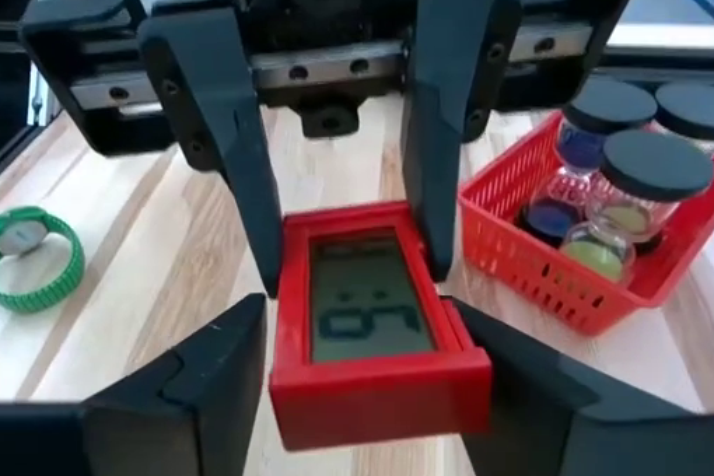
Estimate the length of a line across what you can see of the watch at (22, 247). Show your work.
Actual size ≈ 6.8 cm
Endpoints: (6, 213), (51, 305)
Apparent size = sqrt((51 - 6)^2 + (305 - 213)^2) = 102 px
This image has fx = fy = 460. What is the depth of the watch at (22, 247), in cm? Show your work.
Depth = focal length * actual size / apparent size = 460 * 6.8 / 102 = 30.7 cm
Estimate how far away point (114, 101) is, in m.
0.16
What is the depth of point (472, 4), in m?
0.12
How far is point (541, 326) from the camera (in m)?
0.27
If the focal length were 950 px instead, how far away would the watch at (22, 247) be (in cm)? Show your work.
Depth = focal length * actual size / apparent size = 950 * 6.8 / 102 = 63.3 cm
